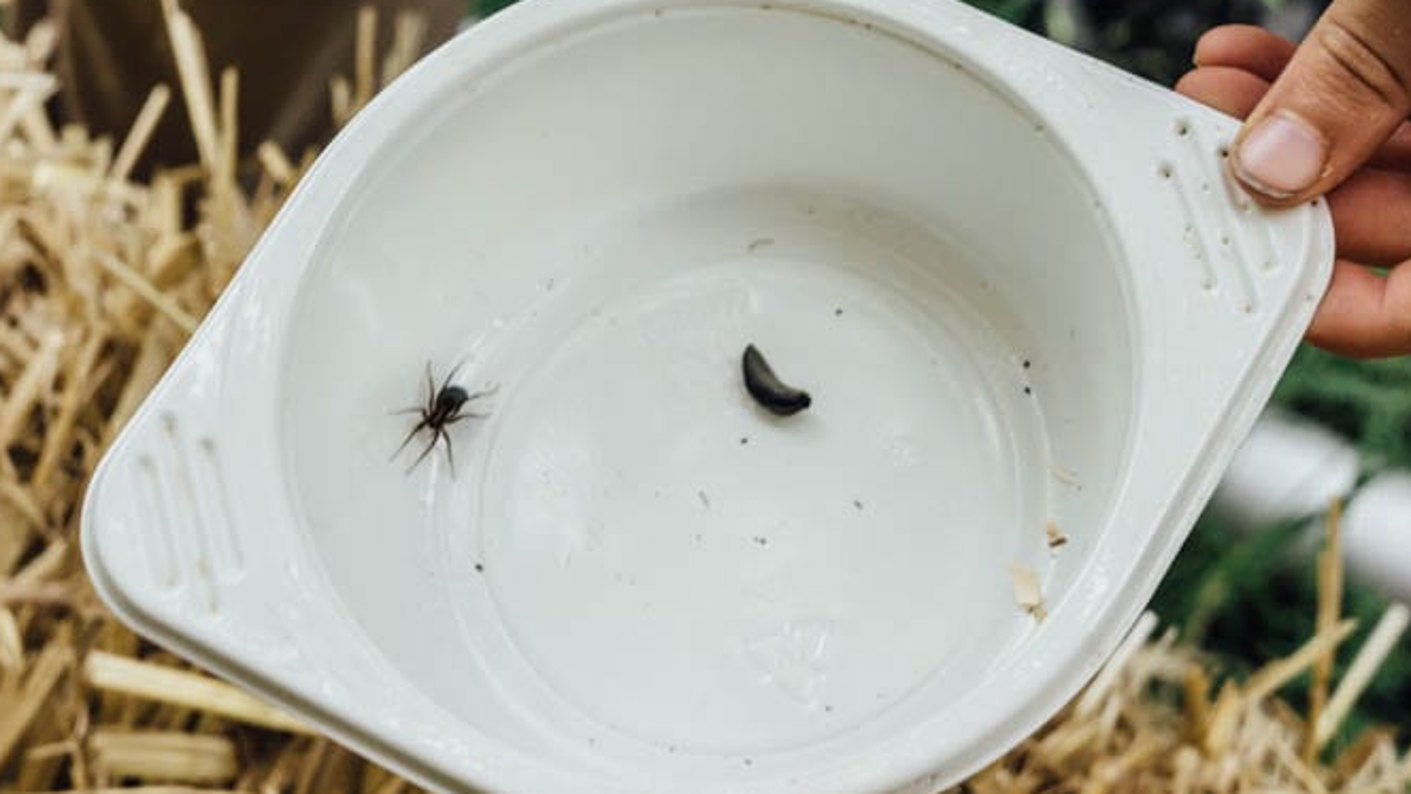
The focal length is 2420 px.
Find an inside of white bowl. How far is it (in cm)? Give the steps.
Pixel: (648, 399)
Edges: (290, 482), (1126, 296)
Apparent size = √((1126 - 290)² + (482 - 296)²) = 856 px
Physical size ≈ 12.8 cm
Depth = focal length × physical size / apparent size = 2420 × 12.8 / 856 = 36.2 cm
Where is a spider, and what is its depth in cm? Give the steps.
Pixel: (437, 416)
Edges: (407, 471), (458, 365)
Apparent size = √((458 - 407)² + (471 - 365)²) = 118 px
Physical size ≈ 1.8 cm
Depth = focal length × physical size / apparent size = 2420 × 1.8 / 118 = 36.9 cm
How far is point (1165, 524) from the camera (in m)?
0.32
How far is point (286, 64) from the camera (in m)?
0.48
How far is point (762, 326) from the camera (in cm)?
37.8
